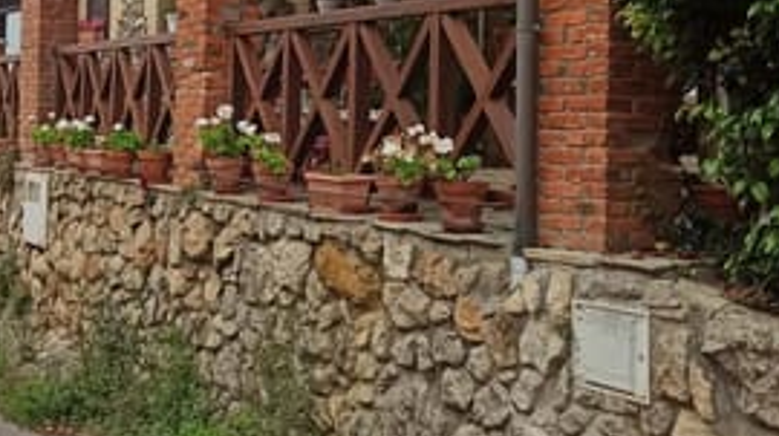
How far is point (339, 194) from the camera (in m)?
6.029
